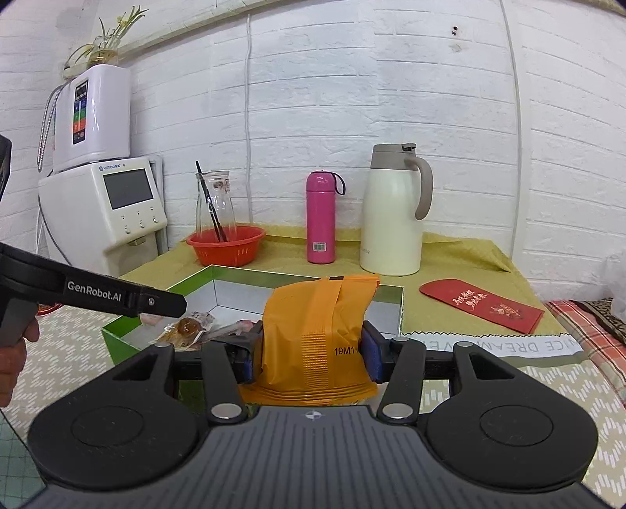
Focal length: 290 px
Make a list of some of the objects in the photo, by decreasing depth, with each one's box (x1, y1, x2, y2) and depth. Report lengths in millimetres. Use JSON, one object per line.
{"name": "glass pitcher", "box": [196, 170, 237, 243], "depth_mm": 625}
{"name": "red plastic basket", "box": [186, 226, 266, 267], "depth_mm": 604}
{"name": "pink bottle", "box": [306, 171, 345, 264], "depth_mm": 604}
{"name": "white water dispenser", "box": [39, 157, 167, 277], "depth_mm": 575}
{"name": "white thermal jug", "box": [360, 144, 433, 276], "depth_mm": 530}
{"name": "green and white box", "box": [102, 265, 403, 364], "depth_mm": 420}
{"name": "red envelope", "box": [420, 279, 544, 334], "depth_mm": 364}

